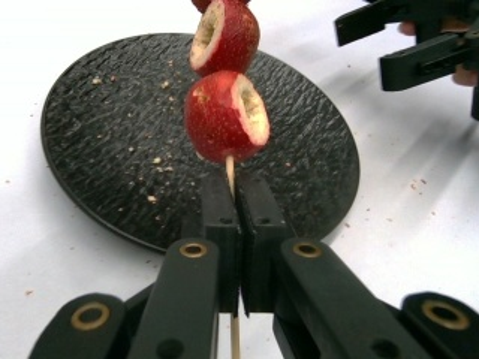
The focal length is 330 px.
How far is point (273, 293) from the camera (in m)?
0.08
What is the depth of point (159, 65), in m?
0.26
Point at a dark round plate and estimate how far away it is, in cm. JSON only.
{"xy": [127, 168], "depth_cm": 19.4}
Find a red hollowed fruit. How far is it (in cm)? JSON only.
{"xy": [226, 124], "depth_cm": 9.1}
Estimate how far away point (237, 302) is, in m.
0.08
